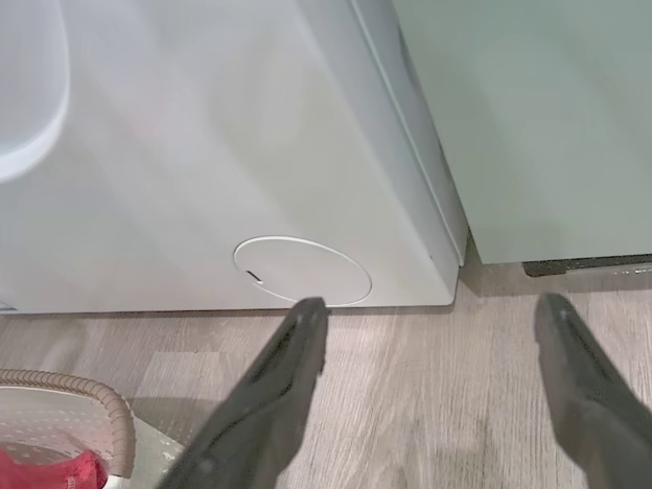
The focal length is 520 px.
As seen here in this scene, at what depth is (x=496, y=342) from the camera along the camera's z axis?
40.8 centimetres

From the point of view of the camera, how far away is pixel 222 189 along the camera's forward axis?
13.57 inches

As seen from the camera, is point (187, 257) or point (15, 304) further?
point (15, 304)

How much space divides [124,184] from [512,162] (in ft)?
0.830

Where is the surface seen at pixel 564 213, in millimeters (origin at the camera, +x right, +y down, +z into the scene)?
(144, -18, 289)

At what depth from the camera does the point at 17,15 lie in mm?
280

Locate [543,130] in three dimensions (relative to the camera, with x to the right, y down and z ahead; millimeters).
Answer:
(108, -57, 238)

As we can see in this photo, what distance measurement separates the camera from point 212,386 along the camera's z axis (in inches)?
20.48

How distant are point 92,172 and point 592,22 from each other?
315 mm

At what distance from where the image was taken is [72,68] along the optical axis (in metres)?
0.280

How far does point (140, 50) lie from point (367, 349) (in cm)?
30.3

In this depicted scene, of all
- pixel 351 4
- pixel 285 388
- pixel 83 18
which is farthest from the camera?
pixel 83 18

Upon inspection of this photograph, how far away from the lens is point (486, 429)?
37.2 cm

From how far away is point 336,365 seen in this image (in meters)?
0.467

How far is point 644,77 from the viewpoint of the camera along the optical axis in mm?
199

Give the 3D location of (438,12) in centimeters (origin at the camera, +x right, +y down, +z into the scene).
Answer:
(4.5, -9.5, 20.1)

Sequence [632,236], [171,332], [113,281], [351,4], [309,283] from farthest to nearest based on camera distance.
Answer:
[171,332] → [113,281] → [309,283] → [632,236] → [351,4]

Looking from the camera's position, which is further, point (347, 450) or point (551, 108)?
point (347, 450)

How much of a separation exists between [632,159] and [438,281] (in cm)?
18.1

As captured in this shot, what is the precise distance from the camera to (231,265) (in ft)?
1.441

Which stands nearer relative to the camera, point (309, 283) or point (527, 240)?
point (527, 240)

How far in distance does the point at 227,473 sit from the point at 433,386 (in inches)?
14.48

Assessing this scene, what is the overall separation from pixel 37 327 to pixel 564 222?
24.99 inches
